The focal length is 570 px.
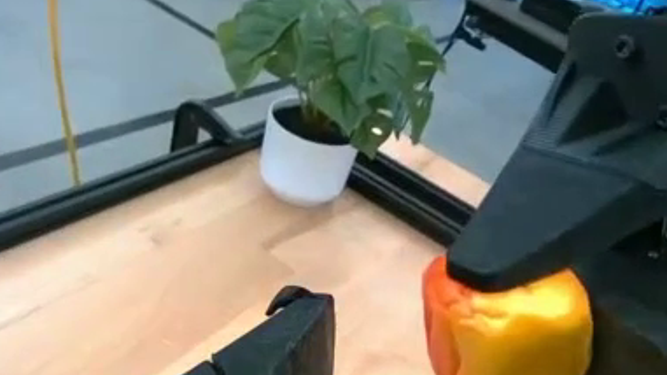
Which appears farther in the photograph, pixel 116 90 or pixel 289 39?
pixel 116 90

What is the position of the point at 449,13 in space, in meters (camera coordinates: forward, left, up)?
(4.428, -0.917, 1.371)

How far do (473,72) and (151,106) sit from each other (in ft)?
6.805

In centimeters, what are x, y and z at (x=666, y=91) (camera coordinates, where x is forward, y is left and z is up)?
(11.5, -7.2, 2.1)

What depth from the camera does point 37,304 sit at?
1.365 feet

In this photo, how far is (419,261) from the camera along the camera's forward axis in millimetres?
563

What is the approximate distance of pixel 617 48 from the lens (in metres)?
0.121

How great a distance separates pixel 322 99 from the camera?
0.450 meters

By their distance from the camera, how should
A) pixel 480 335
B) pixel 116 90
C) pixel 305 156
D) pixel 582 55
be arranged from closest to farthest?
pixel 480 335 → pixel 582 55 → pixel 305 156 → pixel 116 90

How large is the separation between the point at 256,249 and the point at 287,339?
44.2 centimetres

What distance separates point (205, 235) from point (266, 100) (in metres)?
2.219

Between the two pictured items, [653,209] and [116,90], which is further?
[116,90]

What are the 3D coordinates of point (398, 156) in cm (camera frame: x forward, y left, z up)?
(70.6, -8.2, 3.8)

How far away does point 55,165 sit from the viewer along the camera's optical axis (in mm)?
1916

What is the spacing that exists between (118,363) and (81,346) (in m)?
0.028

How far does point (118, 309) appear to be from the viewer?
16.85 inches

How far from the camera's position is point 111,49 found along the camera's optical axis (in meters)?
2.687

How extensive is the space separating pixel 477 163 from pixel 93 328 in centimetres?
233.3

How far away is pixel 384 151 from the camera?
0.707 meters

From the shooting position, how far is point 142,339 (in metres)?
0.411

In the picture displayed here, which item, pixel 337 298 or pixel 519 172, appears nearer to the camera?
pixel 519 172

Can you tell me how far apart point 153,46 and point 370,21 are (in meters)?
2.590

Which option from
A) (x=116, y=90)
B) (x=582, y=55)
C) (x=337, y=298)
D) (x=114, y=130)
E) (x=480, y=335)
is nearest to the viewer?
(x=480, y=335)
